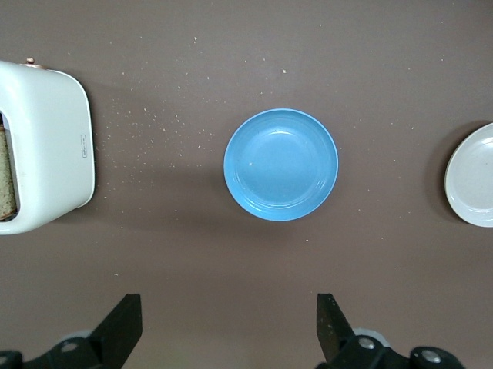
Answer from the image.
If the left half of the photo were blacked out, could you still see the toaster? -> no
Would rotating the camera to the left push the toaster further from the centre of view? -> no
